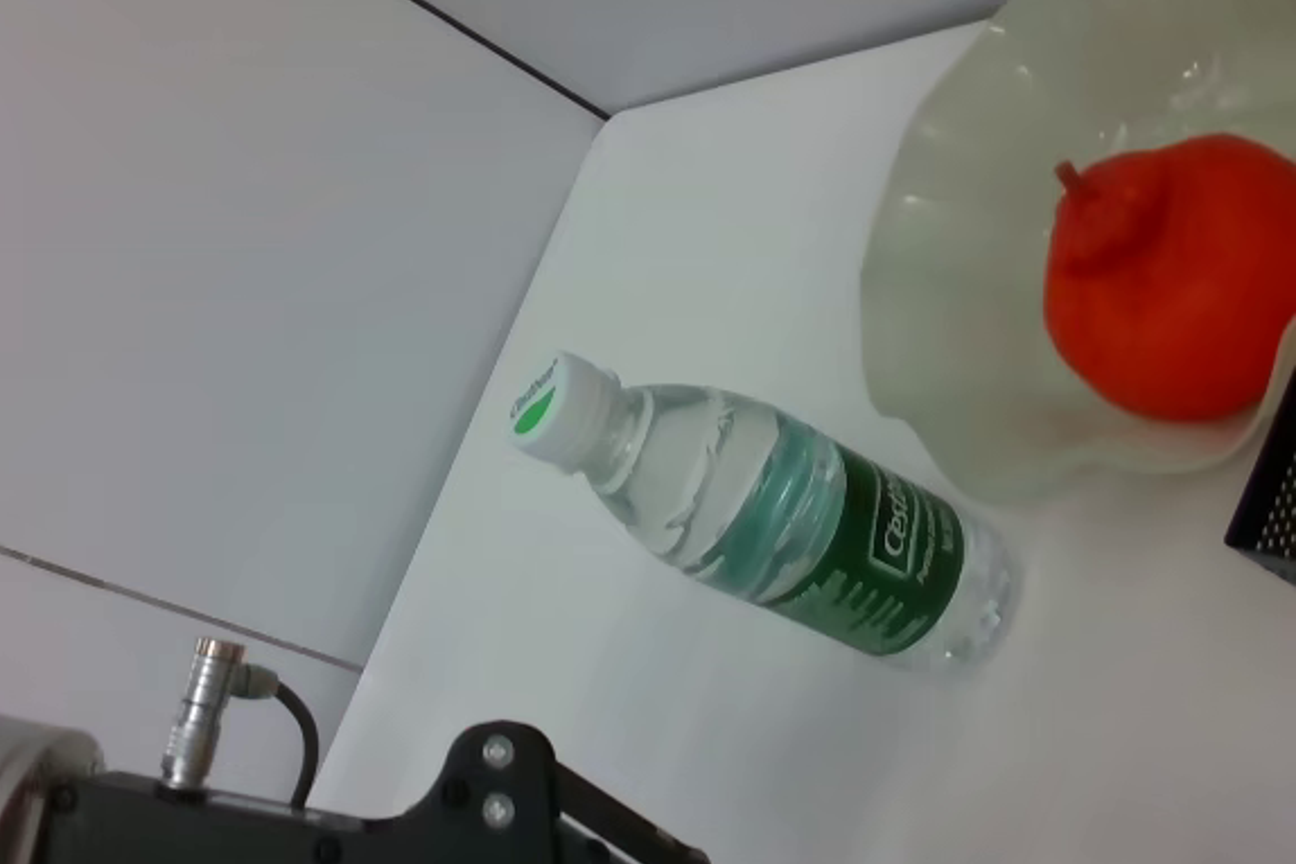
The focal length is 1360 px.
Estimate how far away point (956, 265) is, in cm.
49.0
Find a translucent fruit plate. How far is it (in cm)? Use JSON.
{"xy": [958, 328], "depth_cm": 47.9}
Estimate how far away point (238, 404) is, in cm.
83.4
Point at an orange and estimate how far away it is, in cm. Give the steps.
Location: (1168, 285)
Endpoints: (1169, 145), (1169, 420)
Size in pixels = 420 - 145 = 275 px
Physical size ≈ 7.8 cm
Distance from the camera = focal length * physical size / size in pixels = 1360 * 7.8 / 275 = 38.6 cm
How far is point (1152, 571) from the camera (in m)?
0.416
